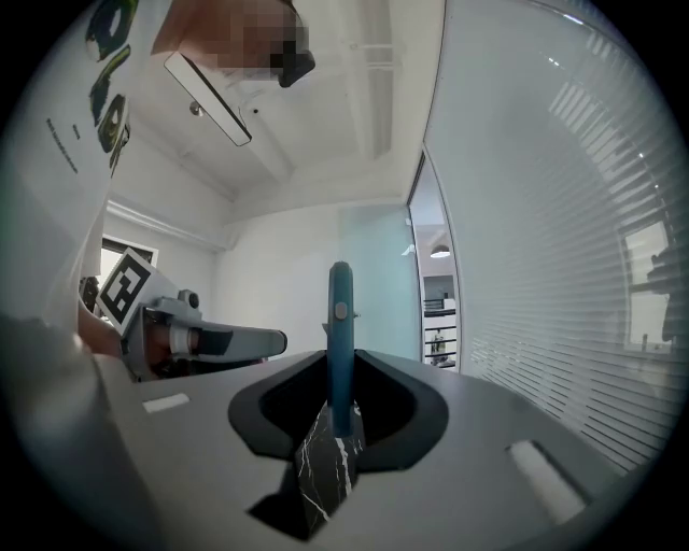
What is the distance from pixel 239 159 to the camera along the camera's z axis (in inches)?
80.86

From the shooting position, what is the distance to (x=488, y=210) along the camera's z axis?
542mm

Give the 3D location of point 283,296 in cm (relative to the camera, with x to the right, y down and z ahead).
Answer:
(-80.8, 33.0, 206.1)

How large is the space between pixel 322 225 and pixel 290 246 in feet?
1.762

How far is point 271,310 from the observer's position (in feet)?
6.769

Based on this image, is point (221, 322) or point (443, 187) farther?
point (221, 322)

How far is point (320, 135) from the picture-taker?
2008 millimetres

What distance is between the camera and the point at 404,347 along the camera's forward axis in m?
1.694

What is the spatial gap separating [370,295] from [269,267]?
1.445 m

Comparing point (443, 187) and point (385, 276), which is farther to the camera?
point (385, 276)

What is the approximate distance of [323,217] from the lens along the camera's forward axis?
2149mm

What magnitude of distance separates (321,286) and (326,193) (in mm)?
1439

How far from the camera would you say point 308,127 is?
73.02 inches

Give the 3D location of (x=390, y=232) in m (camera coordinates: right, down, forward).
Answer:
(0.569, -0.483, 1.950)

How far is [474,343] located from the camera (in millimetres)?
666

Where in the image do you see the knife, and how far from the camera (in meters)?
(340, 334), 0.096 meters

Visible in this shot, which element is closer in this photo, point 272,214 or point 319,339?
point 319,339

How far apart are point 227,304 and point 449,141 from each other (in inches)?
125.50
